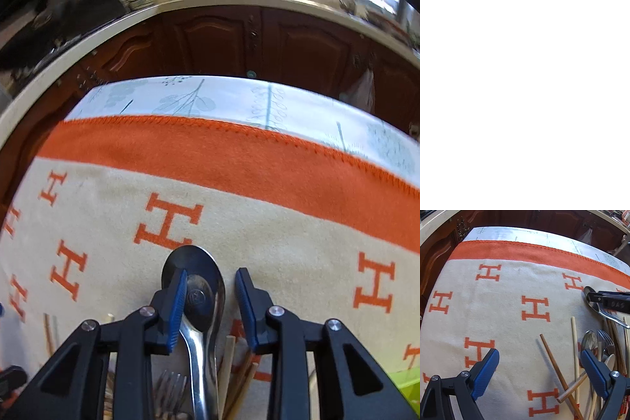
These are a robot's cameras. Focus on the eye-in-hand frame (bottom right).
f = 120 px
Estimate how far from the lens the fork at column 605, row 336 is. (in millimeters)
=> The depth is 173 mm.
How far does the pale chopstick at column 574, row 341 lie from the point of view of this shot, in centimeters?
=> The camera is 16.7 cm from the pale chopstick at column 574, row 341.
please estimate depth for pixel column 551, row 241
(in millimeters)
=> Its depth is about 279 mm.
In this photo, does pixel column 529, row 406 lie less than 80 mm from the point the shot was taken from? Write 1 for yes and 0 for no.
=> 0
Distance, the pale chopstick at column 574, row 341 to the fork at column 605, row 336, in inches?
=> About 2.7 in, straight-line.
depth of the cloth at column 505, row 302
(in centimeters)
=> About 17.9 cm.
